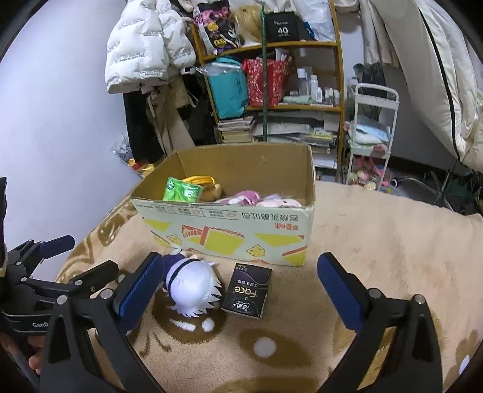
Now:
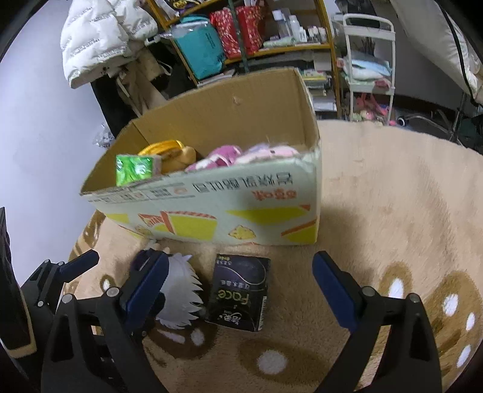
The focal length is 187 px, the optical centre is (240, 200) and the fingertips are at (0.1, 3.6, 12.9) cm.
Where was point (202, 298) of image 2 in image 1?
[220, 292]
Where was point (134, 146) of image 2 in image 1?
[174, 171]
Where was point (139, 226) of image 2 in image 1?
[173, 235]
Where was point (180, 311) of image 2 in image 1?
[200, 300]
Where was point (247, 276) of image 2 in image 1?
[257, 278]
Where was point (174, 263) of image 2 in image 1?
[202, 265]
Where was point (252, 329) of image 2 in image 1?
[256, 315]
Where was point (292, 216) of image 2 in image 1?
[292, 242]
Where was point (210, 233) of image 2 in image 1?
[233, 248]
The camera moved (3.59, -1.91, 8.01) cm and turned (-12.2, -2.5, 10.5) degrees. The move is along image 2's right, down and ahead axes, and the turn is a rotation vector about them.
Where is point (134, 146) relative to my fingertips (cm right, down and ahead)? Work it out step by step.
In image 1: (174, 171)
Lens distortion: too large to triangulate
Depth ≈ 24.1 cm
Right of the camera ≈ -16.1 cm
Down from the camera ≈ -8.2 cm
Offset = (right, down, depth) − fingertips = (-16.1, -8.2, 24.1) − (0.1, 3.6, 12.9) = (-16.2, -11.8, 11.2) cm
Between the fingers? no
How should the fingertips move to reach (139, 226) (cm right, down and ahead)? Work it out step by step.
In image 1: (173, 235)
Lens distortion: too large to triangulate
Depth ≈ 19.2 cm
Right of the camera ≈ -11.8 cm
Down from the camera ≈ 3.0 cm
Offset = (right, down, depth) − fingertips = (-11.8, 3.0, 19.2) − (0.1, 3.6, 12.9) = (-11.9, -0.6, 6.3) cm
Between the fingers? no
